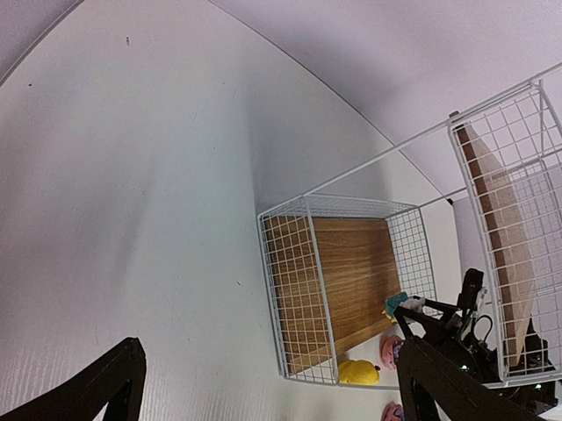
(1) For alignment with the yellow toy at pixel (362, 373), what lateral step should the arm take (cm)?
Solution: Right 12 cm
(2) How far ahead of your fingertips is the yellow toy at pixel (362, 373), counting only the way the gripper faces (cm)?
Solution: 15 cm
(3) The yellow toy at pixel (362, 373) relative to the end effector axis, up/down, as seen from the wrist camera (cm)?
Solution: Down 25 cm
